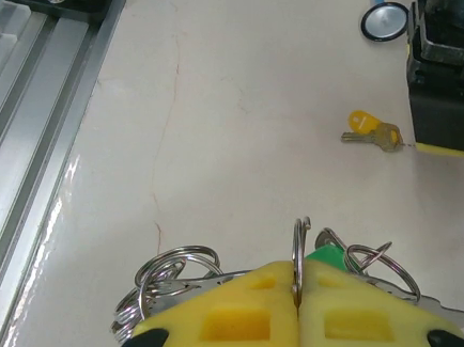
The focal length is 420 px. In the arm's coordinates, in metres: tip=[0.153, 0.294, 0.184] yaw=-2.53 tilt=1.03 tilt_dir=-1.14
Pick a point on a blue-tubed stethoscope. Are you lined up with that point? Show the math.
Blue-tubed stethoscope: pixel (385, 20)
Going straight down, the gripper lands at: (209, 343)
Offset right in the image ≈ 0.132 m
Offset up in the image ≈ 0.273 m
Image right, in the arm's axes = (cos(yaw), sin(yaw)) = (cos(-2.53), sin(-2.53)) = (-0.819, -0.574)
Image up, in the arm's axes = (-sin(yaw), cos(yaw)) = (0.574, -0.819)
Move = offset right × image right + offset up × image up = 0.132 × (-0.819, -0.574) + 0.273 × (0.574, -0.819) = (0.049, -0.299) m
Goal = tip + move = (0.153, 0.294) + (0.049, -0.299) = (0.202, -0.005) m
Length of the move = √(0.049² + (-0.299)²) = 0.303 m
Lined up (within 0.02 m)? 0.303 ≥ 0.02, so no
